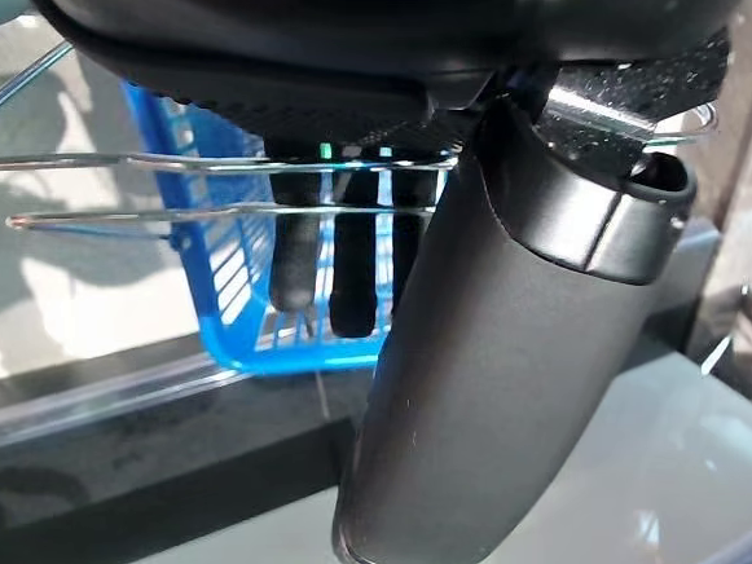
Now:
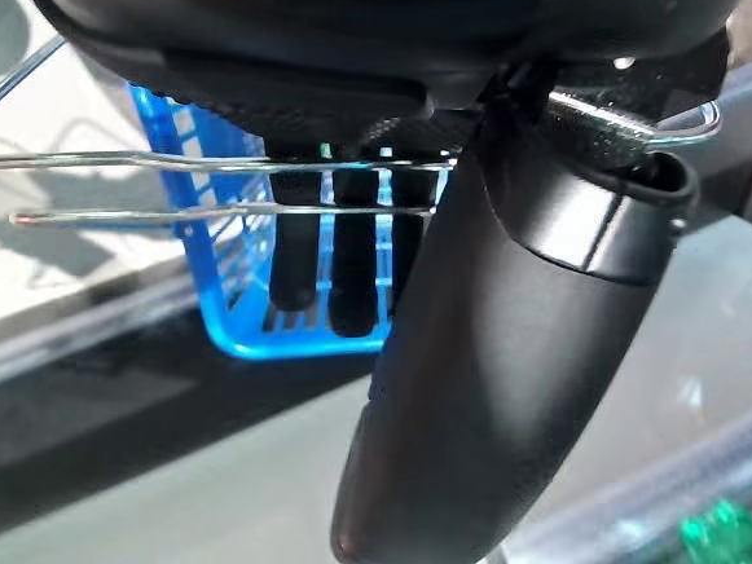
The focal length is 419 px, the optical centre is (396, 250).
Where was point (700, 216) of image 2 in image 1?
[648, 350]
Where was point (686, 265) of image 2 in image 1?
[637, 397]
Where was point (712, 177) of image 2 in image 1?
[655, 315]
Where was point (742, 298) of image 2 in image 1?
[688, 434]
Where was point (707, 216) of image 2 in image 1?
[653, 350]
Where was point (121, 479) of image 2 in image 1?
out of view
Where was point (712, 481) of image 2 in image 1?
out of view
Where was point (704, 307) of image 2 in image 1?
[655, 441]
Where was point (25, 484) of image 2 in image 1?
out of view
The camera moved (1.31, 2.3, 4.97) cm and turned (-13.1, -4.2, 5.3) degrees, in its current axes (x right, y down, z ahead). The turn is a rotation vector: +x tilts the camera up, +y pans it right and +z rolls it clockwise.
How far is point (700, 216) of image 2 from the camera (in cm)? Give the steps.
Same point in image 1: (648, 350)
Lens distortion: small
Without the rotation = (648, 350) rotated by (13.1, 4.2, -5.3) degrees = (690, 229)
Parallax in y = 229 − 216 = 13 px
Pixels from centre = 229 − 250 = -21 px
Depth = (focal length × move down − pixels from centre × move ahead) / parallax = (419 × 2.3 − (-21) × 4.97) / 13 = (963.7 − (-104.37)) / 13 = 1068.07 / 13 = 82.2 cm
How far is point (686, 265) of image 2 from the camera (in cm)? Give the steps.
Same point in image 1: (637, 397)
Lens distortion: small
Without the rotation = (637, 397) rotated by (13.1, 4.2, -5.3) degrees = (675, 276)
Parallax in x = 675 − 686 = -11 px
Pixels from centre = 675 − 396 = 279 px
Depth = (focal length × move right − pixels from centre × move ahead) / parallax = (419 × 1.31 − 279 × 4.97) / (-11) = (548.89 − 1386.63) / (-11) = -837.74 / (-11) = 76.2 cm
